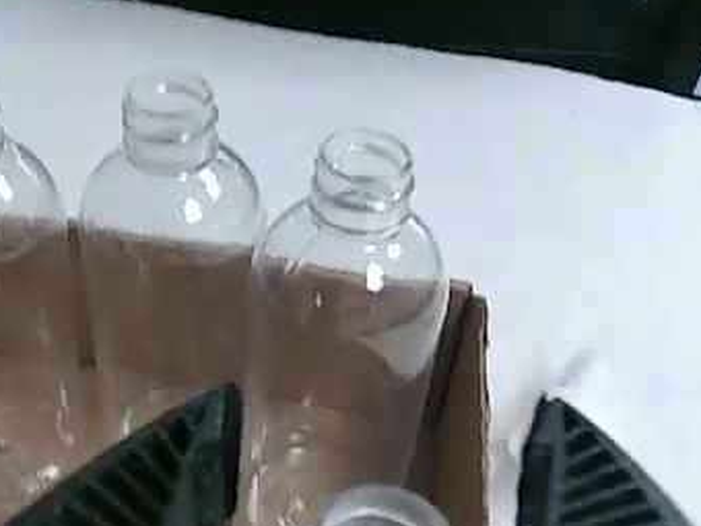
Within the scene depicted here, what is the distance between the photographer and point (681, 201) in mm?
366

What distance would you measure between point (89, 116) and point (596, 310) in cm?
21.4

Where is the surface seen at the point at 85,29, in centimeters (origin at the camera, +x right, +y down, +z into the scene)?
(-12.4, -10.9, 43.3)

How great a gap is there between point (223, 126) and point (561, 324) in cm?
16.2

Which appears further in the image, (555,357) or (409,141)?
(409,141)

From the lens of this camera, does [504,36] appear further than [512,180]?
Yes

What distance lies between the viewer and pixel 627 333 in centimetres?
30.4

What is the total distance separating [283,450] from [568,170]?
0.636 ft

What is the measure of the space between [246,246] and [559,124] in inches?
9.36

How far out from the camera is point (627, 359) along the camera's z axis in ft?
0.966

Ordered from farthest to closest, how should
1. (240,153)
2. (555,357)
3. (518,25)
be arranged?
1. (518,25)
2. (240,153)
3. (555,357)

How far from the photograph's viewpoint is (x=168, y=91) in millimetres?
181

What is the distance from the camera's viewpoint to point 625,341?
0.986 ft

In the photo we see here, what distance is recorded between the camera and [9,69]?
40.2 centimetres

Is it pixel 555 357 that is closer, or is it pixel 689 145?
pixel 555 357

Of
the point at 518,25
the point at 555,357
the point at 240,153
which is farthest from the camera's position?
the point at 518,25

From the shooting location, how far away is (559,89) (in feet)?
1.396

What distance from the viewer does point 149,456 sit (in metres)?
0.108

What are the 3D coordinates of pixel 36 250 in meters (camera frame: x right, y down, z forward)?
(-0.067, -0.003, 0.195)

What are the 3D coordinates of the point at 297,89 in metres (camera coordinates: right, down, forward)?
(-0.023, -0.076, 0.408)

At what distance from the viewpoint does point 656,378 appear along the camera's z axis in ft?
0.947

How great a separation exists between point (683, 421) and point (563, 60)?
1.354 ft

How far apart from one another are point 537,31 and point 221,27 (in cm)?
26.4
